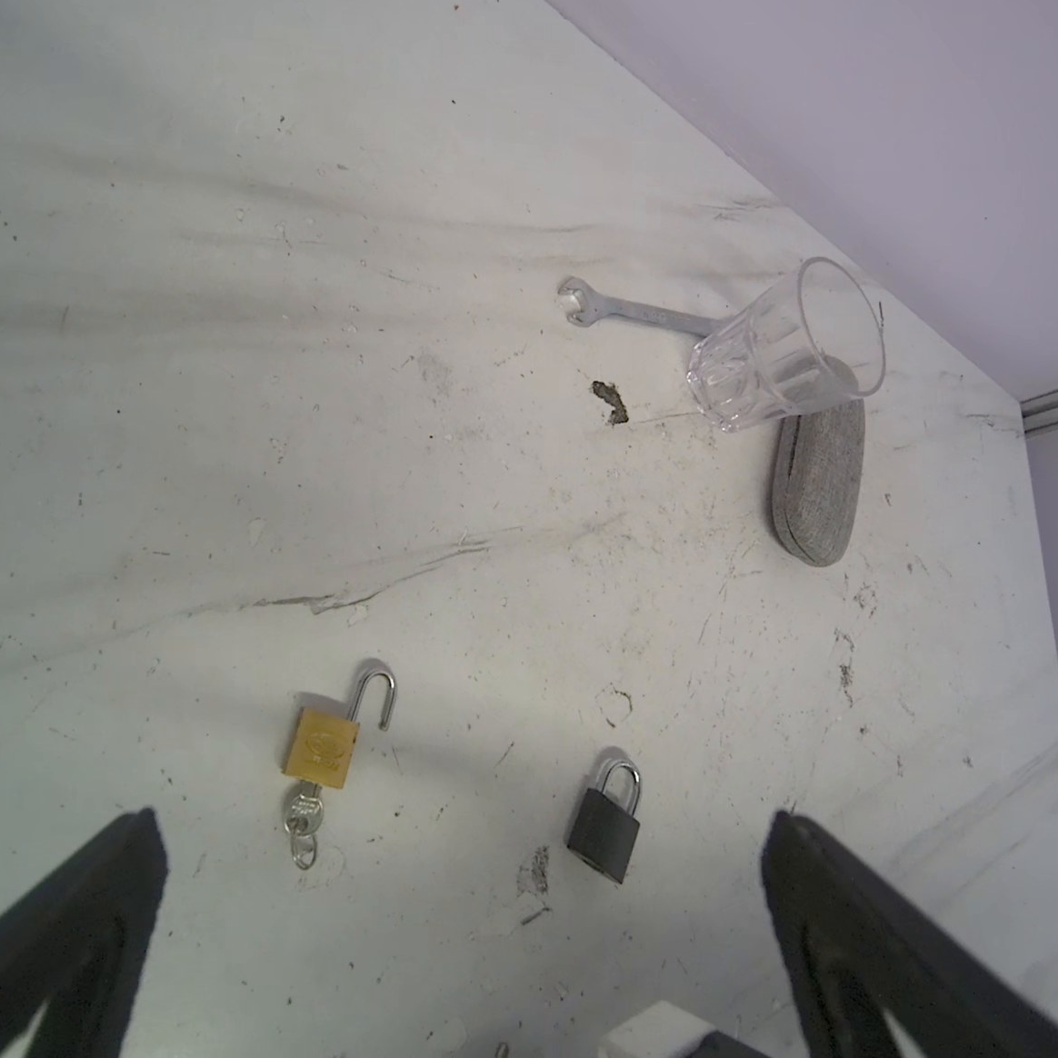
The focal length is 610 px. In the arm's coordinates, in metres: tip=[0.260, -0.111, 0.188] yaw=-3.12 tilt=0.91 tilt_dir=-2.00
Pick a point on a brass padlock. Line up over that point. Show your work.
Brass padlock: pixel (325, 737)
Going straight down, the gripper lands at: (245, 782)
Offset right in the image ≈ 0.027 m
Offset up in the image ≈ 0.014 m
Image right, in the arm's axes = (cos(yaw), sin(yaw)) = (cos(-3.12), sin(-3.12)) = (-1.000, -0.022)
Image up, in the arm's axes = (-sin(yaw), cos(yaw)) = (0.022, -1.000)
Move = offset right × image right + offset up × image up = 0.027 × (-1.000, -0.022) + 0.014 × (0.022, -1.000) = (-0.027, -0.015) m
New position = tip + move = (0.260, -0.111) + (-0.027, -0.015) = (0.233, -0.126) m
Distance to move = √((-0.027)² + (-0.015)²) = 0.031 m
Lined up already (within 0.02 m)? 0.031 ≥ 0.02, so no
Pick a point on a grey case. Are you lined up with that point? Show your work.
Grey case: pixel (816, 473)
Going straight down, the gripper lands at: (245, 782)
Offset right in the image ≈ 0.343 m
Offset up in the image ≈ 0.167 m
Image right, in the arm's axes = (cos(yaw), sin(yaw)) = (cos(-3.12), sin(-3.12)) = (-1.000, -0.022)
Image up, in the arm's axes = (-sin(yaw), cos(yaw)) = (0.022, -1.000)
Move = offset right × image right + offset up × image up = 0.343 × (-1.000, -0.022) + 0.167 × (0.022, -1.000) = (-0.339, -0.175) m
New position = tip + move = (0.260, -0.111) + (-0.339, -0.175) = (-0.079, -0.286) m
Distance to move = √((-0.339)² + (-0.175)²) = 0.382 m
Lined up (within 0.02 m)? 0.382 ≥ 0.02, so no
